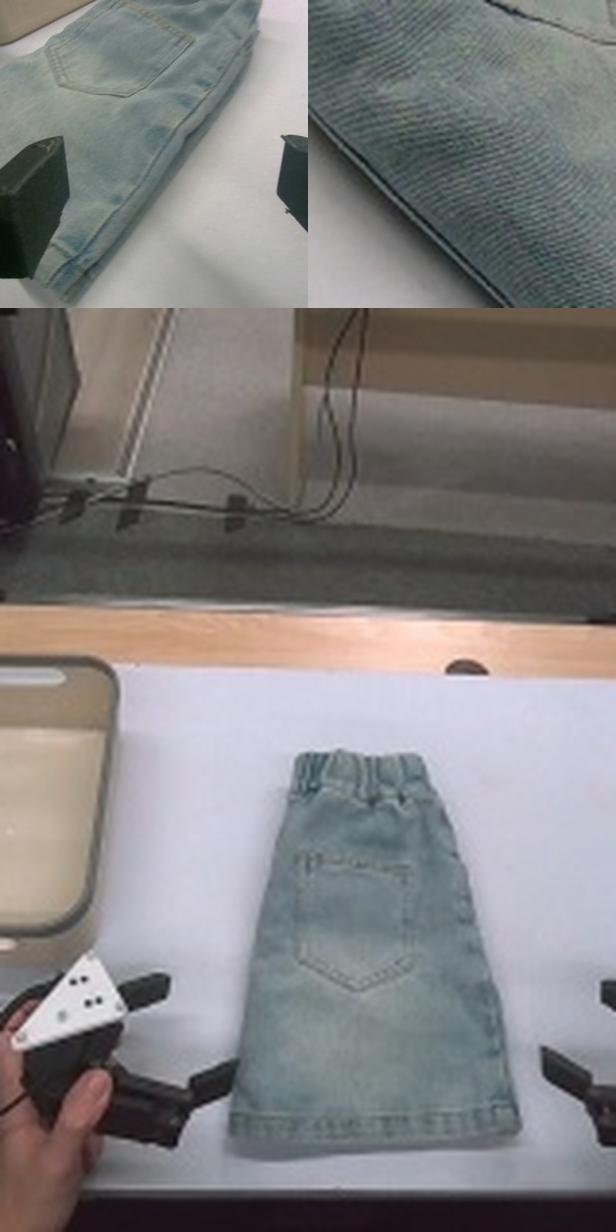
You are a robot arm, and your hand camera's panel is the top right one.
Kindly provide the distance between the jeans at (611, 158) and the spot at pixel (590, 249). No need to be exact.
3 cm

When you look at this photo, can you tell me which of the two, the spot at pixel (333, 10) or the spot at pixel (590, 249), is positioned farther away from the camera that took it?
A) the spot at pixel (333, 10) B) the spot at pixel (590, 249)
A

how far away is the jeans at (611, 158) from the camera in this shot
A) 15 cm B) 8 cm C) 4 cm D) 27 cm
A

Distance of the spot at pixel (475, 134) from the lens?
A) 29 cm B) 3 cm C) 7 cm D) 14 cm
D

Do you think the spot at pixel (378, 170) or the spot at pixel (584, 270) is closer to the camera?
A) the spot at pixel (584, 270) B) the spot at pixel (378, 170)
A

how about the spot at pixel (399, 131), is it farther than 6 cm from the camera
A) No B) Yes
B

